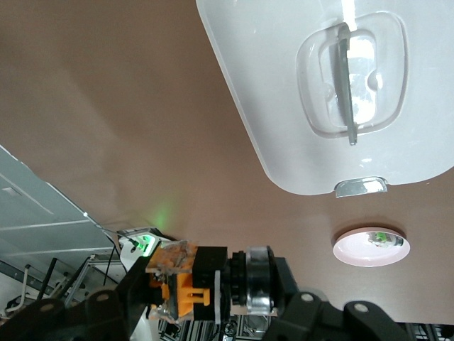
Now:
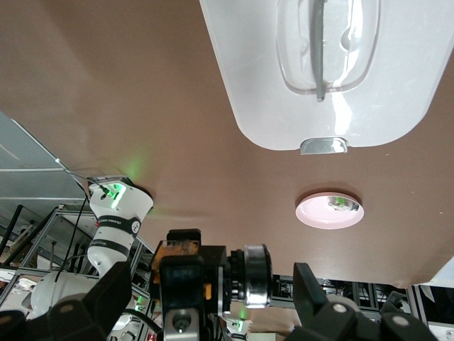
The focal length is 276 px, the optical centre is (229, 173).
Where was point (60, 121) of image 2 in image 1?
[90, 180]
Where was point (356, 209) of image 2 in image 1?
[401, 243]
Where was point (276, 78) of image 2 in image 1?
[302, 125]
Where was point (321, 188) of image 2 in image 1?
[359, 224]
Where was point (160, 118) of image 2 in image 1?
[185, 169]
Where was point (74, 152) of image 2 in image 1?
[103, 208]
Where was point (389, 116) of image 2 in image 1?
[431, 151]
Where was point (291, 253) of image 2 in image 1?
[332, 294]
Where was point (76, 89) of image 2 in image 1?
[104, 149]
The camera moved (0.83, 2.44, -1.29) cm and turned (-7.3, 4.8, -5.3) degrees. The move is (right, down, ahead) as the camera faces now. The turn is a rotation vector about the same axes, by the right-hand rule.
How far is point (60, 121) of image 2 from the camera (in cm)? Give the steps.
Same point in image 1: (90, 180)
Lens distortion: small
Corrected for the turn = (90, 180) rotated by (7.3, -4.8, 5.3) degrees = (60, 129)
Disparity in y = 129 - 121 = 8 px, too small to triangulate
Estimated depth: about 68.1 cm
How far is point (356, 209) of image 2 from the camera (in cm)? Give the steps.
Same point in image 1: (401, 243)
Lens distortion: small
Corrected for the turn = (401, 243) rotated by (7.3, -4.8, 5.3) degrees = (362, 218)
Disparity in y = 218 - 209 = 9 px, too small to triangulate
Estimated depth: about 73.3 cm
